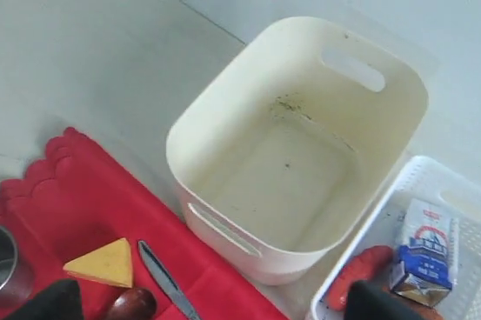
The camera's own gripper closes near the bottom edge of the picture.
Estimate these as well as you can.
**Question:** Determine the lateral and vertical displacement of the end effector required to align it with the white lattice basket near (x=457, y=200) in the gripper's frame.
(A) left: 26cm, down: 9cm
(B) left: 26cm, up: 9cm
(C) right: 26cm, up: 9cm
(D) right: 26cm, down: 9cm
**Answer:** (D) right: 26cm, down: 9cm

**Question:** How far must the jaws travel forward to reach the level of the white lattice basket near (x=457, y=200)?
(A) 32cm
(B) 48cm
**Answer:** (A) 32cm

